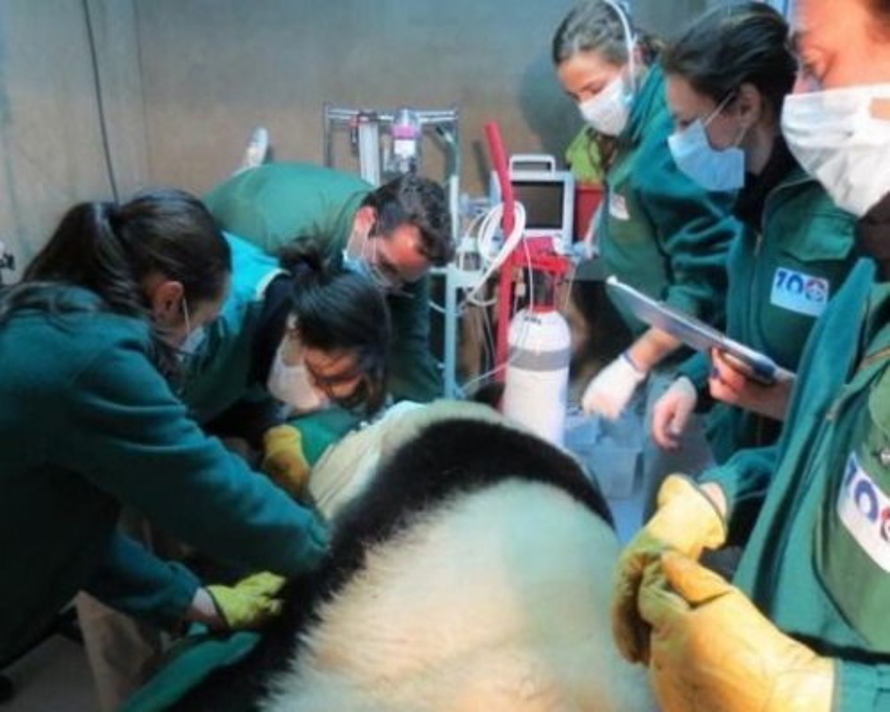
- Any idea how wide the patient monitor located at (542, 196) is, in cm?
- Close to 22.4 cm.
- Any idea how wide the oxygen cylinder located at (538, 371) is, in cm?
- Close to 14.1 cm.
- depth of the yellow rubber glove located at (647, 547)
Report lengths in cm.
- Maybe 136.1 cm.
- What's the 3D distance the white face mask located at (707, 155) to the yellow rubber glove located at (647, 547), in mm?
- They're about 780 mm apart.
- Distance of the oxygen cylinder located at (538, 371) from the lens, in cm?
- That's 281.6 cm.
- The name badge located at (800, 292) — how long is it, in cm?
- That's around 7.6 cm.
